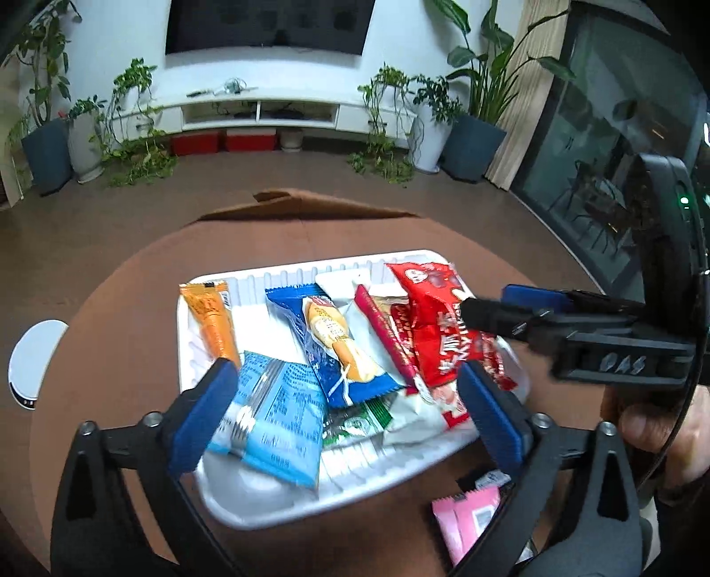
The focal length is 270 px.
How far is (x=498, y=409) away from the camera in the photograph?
0.233 feet

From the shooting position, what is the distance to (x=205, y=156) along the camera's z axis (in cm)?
139.9

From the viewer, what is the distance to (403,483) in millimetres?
151

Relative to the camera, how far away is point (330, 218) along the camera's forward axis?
1.143 ft

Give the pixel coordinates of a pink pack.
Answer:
(466, 519)

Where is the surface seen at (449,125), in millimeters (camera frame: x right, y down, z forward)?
(700, -1081, 1537)

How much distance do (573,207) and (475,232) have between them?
4.092ft

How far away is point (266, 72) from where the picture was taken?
1267 mm

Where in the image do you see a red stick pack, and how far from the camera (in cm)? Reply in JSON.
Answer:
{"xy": [388, 337], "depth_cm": 19.0}

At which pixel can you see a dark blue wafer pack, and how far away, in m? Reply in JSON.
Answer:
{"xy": [337, 341], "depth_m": 0.174}

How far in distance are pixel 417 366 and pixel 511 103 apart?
219.8 centimetres

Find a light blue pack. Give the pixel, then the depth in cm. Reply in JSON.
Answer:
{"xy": [274, 408], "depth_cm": 13.5}

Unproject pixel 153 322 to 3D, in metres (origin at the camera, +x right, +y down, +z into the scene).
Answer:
(-0.170, 0.033, 0.197)

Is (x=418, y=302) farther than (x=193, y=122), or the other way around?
(x=193, y=122)

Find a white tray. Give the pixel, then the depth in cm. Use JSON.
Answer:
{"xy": [248, 283], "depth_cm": 21.9}

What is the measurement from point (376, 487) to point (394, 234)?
0.968ft

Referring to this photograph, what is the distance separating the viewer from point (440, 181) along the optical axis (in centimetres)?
173.7

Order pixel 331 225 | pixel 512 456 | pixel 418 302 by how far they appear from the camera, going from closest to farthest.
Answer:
pixel 512 456
pixel 418 302
pixel 331 225

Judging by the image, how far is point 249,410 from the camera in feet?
0.422

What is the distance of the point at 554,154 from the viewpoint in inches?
62.68

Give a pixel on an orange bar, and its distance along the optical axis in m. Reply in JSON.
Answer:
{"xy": [213, 321], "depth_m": 0.178}

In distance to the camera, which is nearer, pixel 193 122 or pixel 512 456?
pixel 512 456

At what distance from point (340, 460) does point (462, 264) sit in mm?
287
